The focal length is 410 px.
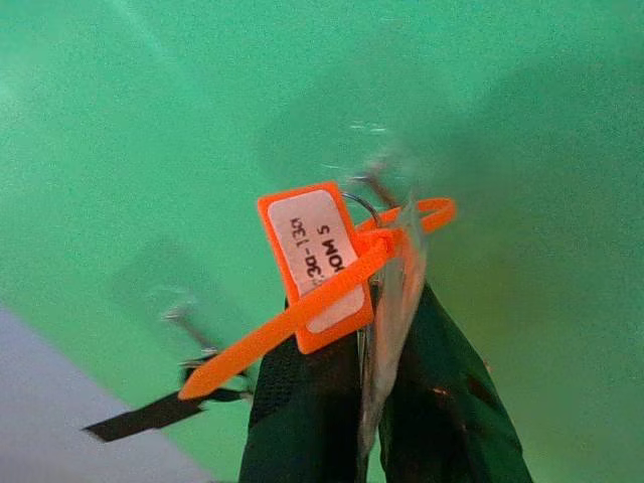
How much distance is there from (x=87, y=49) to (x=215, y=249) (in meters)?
0.07

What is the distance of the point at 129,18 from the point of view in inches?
4.39

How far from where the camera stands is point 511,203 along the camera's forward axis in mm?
111

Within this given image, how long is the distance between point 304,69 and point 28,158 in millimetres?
103

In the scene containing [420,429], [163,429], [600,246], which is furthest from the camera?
[163,429]

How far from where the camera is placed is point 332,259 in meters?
0.08

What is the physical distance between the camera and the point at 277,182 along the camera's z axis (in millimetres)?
128

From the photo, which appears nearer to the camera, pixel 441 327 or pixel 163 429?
pixel 441 327

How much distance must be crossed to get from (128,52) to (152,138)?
0.081ft

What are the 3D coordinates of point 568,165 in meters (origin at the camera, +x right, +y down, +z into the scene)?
(0.062, -0.019, 0.104)

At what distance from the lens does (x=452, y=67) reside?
0.10 meters

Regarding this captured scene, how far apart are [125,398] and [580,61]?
224 mm

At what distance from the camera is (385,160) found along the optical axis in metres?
0.12

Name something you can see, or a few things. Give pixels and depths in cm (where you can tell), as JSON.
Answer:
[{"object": "small metal hook", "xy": [377, 187], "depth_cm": 11.9}, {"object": "orange tag", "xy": [312, 257], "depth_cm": 7.7}, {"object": "key ring", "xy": [365, 204]}]

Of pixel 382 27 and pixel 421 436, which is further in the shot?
pixel 382 27

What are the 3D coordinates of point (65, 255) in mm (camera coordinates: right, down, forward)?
(-100, 5, 160)

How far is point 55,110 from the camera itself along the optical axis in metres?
0.13

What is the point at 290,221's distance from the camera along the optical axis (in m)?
0.08
